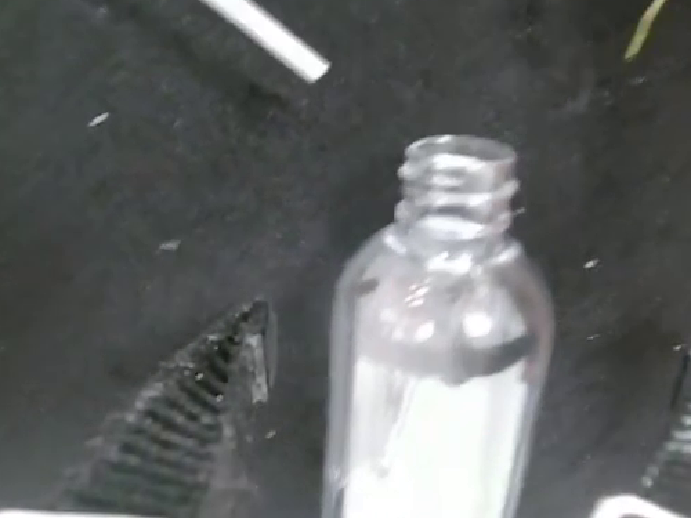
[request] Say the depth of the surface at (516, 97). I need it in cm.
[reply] about 12.8 cm
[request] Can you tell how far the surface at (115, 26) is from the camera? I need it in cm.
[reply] about 11.5 cm
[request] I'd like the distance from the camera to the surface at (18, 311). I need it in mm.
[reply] about 135 mm
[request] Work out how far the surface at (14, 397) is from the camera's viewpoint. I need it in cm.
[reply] about 14.3 cm
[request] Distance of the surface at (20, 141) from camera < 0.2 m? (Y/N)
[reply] Y
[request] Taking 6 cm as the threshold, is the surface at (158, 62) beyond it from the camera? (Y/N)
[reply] Y
